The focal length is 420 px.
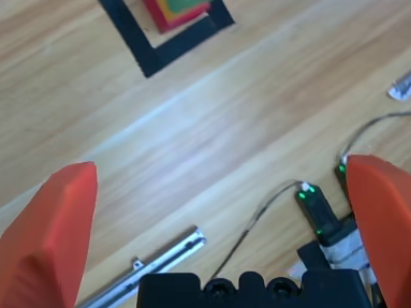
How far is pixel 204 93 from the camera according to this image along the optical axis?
404 millimetres

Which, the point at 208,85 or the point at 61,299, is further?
the point at 208,85

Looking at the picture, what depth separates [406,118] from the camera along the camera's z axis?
46.5cm

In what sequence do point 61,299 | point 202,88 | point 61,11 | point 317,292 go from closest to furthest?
point 317,292
point 61,299
point 61,11
point 202,88

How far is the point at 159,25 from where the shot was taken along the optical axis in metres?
0.379

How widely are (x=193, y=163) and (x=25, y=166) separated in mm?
152

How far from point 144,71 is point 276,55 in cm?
13.2

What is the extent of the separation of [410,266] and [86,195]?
8.8 centimetres

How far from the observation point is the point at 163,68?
393 mm

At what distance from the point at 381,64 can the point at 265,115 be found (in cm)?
14.3

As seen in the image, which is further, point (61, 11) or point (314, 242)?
point (314, 242)

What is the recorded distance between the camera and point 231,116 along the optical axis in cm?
41.3

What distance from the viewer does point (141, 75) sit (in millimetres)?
388

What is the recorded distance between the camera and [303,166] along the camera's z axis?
17.16 inches

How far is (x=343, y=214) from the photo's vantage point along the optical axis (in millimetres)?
452

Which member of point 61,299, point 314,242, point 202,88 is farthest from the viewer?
point 314,242

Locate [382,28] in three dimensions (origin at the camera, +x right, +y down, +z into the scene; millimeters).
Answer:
(188, -134, 449)

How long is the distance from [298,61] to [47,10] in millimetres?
242

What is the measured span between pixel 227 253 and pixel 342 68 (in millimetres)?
223

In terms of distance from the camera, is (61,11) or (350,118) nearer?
(61,11)

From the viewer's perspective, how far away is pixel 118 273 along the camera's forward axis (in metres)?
0.395

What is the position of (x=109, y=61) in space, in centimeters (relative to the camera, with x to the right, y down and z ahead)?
(-8.7, -8.4, 37.9)

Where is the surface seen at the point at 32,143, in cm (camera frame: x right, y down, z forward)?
(-15.2, -0.9, 36.7)
